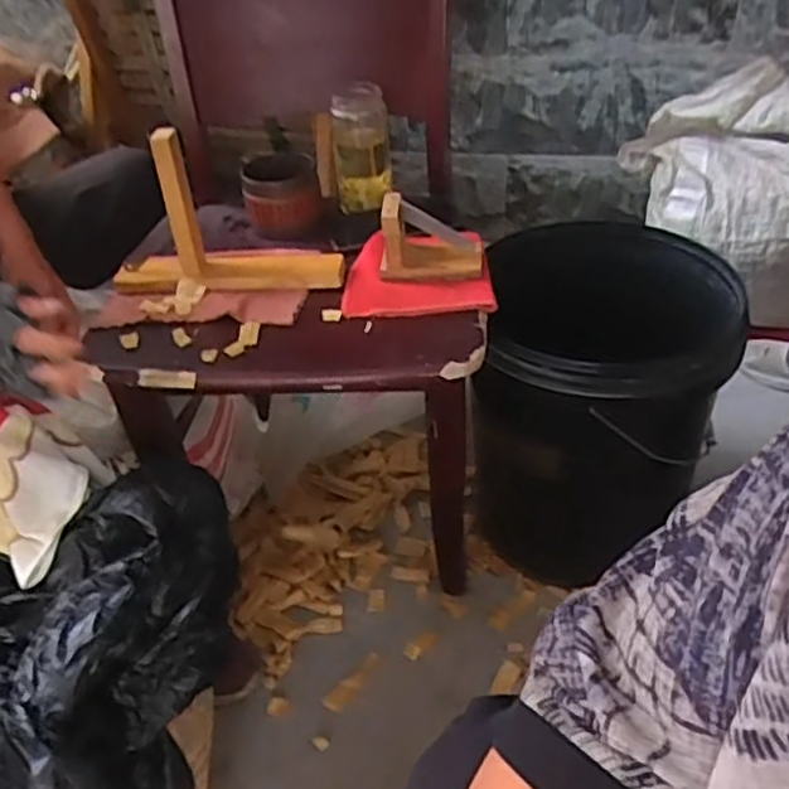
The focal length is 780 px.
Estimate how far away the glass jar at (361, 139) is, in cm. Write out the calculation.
Edge pixels: (356, 81), (366, 211)
True span: about 16.7 cm
Span in the image = sqrt((366 - 356)^2 + (211 - 81)^2) = 130 px
Depth = focal length * true span / span in the image = 780 * 16.7 / 130 = 100.2 cm
